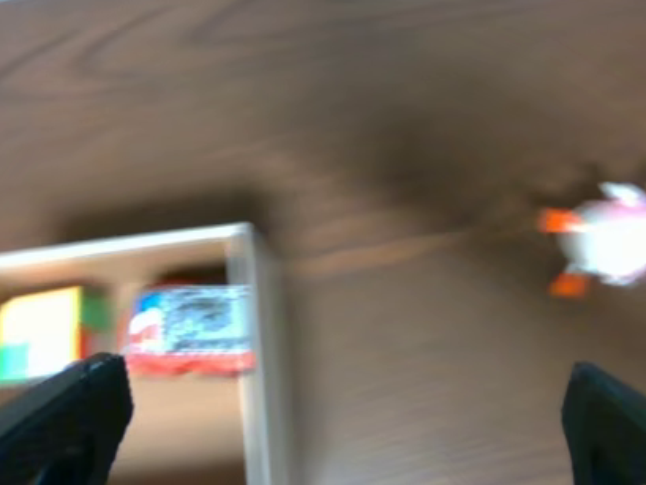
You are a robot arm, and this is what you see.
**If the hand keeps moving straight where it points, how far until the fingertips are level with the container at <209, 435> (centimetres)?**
18.5

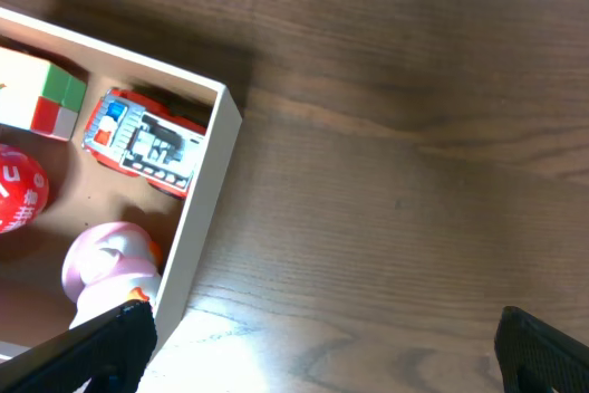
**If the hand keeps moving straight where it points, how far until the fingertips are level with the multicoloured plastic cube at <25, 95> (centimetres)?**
17.8

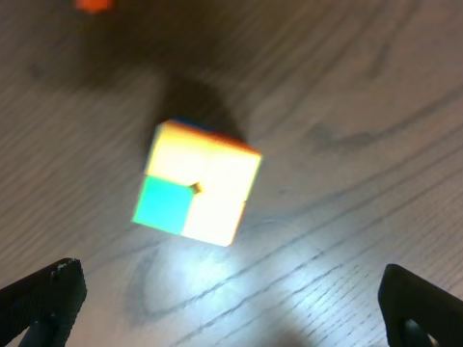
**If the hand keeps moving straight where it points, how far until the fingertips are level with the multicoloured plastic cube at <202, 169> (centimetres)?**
6.4

